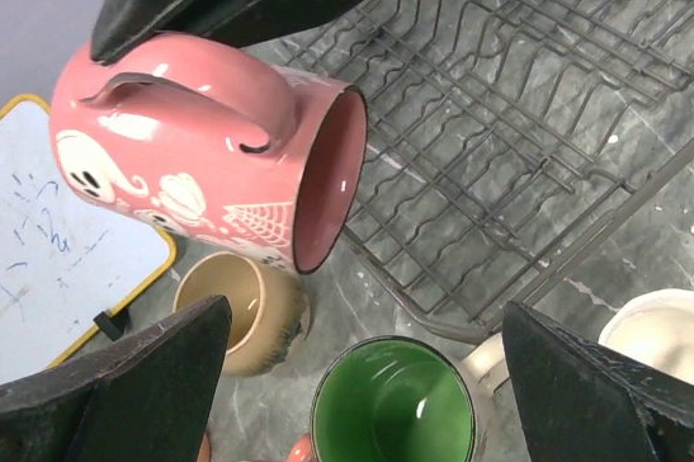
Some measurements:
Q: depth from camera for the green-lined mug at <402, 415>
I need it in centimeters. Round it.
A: approximately 39 cm
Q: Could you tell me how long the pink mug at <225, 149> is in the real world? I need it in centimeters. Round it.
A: approximately 14 cm
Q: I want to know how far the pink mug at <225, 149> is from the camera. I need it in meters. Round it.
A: approximately 0.18 m
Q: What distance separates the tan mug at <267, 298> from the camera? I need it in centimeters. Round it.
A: approximately 37 cm
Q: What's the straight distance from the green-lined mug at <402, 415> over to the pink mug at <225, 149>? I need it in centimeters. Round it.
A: approximately 28 cm
